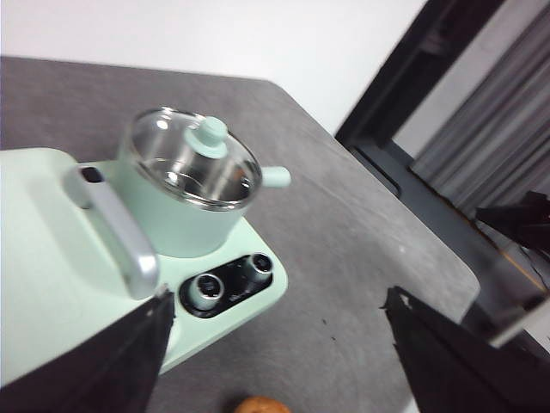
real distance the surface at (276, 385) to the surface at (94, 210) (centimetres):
27.6
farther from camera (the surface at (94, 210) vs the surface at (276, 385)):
surface at (276, 385)
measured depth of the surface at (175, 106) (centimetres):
76.5
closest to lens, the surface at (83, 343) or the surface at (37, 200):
surface at (83, 343)
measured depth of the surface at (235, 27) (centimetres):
90.4
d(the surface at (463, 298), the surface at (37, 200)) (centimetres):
76.1
